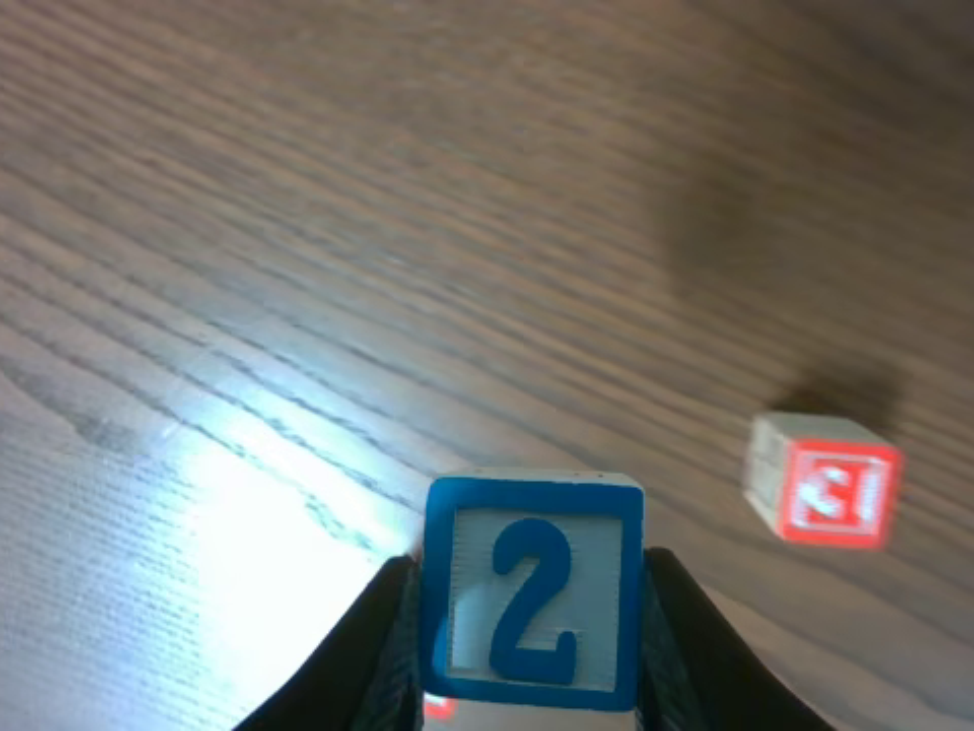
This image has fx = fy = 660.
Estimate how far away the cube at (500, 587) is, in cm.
8.4
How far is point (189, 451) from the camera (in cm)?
22.0
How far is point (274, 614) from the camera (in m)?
0.229
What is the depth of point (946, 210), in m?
0.195
